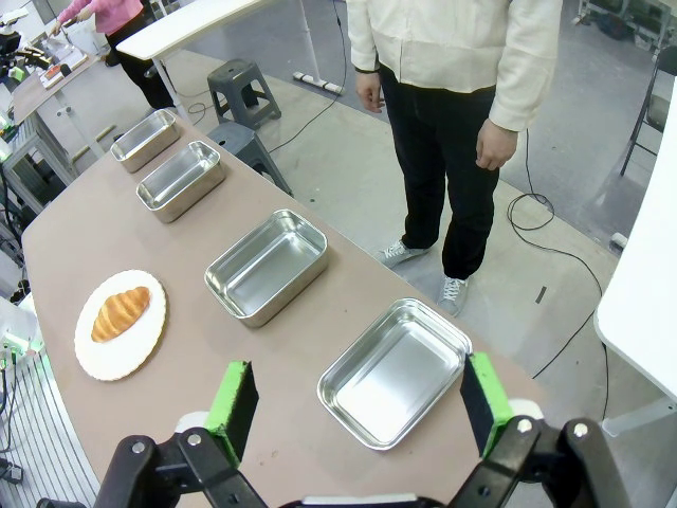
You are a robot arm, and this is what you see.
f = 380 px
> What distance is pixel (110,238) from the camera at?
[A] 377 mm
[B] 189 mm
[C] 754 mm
C
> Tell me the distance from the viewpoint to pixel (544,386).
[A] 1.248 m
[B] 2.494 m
A
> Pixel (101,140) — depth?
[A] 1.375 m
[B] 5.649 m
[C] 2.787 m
C
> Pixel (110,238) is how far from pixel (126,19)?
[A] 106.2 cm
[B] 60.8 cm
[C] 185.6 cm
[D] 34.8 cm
C
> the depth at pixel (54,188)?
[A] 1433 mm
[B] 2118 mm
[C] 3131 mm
B
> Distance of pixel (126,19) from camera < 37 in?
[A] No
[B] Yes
A
